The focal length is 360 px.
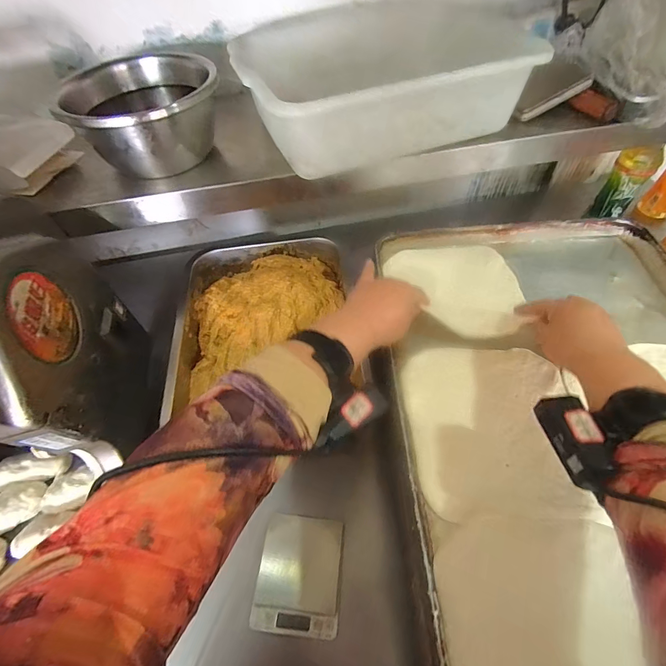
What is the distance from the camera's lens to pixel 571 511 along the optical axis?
1.146 ft

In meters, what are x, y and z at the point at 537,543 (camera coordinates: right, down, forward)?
(0.192, 0.198, 0.336)

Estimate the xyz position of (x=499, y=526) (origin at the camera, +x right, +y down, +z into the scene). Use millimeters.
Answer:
(157, 184, 340)

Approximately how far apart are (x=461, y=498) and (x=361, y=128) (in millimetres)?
399

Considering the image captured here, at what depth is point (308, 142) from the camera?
0.390 m

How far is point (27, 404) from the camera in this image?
0.325 metres

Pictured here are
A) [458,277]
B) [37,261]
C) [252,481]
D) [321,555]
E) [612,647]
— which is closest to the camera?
[252,481]

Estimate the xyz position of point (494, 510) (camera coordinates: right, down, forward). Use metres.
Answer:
(0.156, 0.171, 0.346)

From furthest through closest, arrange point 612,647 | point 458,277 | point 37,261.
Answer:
point 458,277
point 37,261
point 612,647

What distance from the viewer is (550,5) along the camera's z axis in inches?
23.08

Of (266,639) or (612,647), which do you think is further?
(266,639)

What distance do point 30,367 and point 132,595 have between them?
0.268 m

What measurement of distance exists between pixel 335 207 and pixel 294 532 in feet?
2.304

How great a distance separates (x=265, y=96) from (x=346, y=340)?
0.265 m

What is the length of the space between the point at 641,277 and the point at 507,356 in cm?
24.8

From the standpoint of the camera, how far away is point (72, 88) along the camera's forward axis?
1.484ft

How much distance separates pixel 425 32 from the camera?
552 mm

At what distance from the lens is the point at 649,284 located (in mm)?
494

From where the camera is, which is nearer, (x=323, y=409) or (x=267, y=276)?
(x=323, y=409)

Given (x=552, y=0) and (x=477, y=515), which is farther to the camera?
(x=552, y=0)

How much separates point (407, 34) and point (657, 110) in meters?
0.362

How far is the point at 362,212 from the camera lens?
0.901 metres

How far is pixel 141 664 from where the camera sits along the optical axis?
0.551 feet
